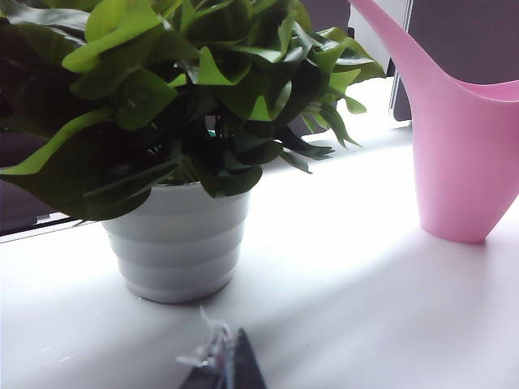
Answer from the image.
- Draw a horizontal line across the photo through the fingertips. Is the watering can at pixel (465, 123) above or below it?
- above
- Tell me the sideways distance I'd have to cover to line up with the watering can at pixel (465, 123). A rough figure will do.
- 8in to the right
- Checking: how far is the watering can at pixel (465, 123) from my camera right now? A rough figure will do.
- about 15in
